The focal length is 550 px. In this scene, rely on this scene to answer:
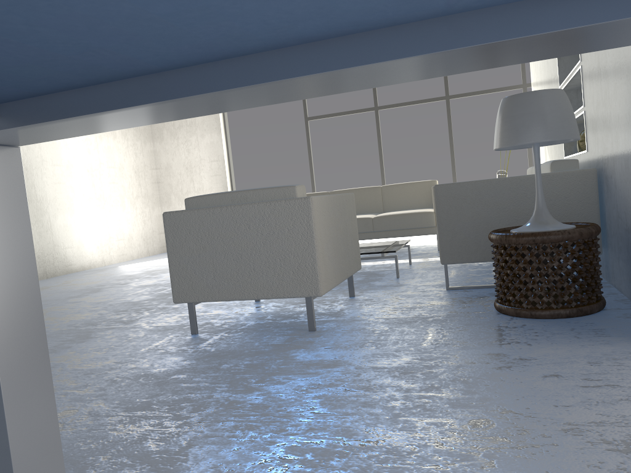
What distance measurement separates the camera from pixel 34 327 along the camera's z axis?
0.92m

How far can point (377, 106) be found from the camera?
7.53m

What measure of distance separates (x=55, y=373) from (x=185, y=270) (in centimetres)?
69

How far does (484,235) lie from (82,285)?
388cm

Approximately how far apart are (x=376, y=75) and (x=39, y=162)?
21.4 ft

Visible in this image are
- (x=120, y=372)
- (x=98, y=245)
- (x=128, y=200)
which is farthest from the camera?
(x=128, y=200)

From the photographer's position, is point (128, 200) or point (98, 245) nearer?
point (98, 245)

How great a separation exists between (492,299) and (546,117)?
93cm

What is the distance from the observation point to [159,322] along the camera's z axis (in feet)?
9.81

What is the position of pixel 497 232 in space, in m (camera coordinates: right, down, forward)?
(0.79, -0.02, 2.37)

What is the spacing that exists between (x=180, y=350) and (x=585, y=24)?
2.09 meters

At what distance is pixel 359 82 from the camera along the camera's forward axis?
0.69m

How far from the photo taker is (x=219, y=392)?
1738 mm

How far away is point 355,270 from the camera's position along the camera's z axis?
2.99 metres

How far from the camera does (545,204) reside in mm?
2359

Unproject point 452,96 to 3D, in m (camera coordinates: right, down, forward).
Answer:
(1.81, -1.85, 7.23)

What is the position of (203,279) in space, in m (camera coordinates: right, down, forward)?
(-0.52, 0.20, 2.54)

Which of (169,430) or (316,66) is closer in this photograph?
(316,66)

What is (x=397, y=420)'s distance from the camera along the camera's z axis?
138cm

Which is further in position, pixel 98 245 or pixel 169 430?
pixel 98 245

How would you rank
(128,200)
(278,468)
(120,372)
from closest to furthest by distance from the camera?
(278,468) < (120,372) < (128,200)

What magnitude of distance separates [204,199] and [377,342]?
106cm

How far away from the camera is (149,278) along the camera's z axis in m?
5.23
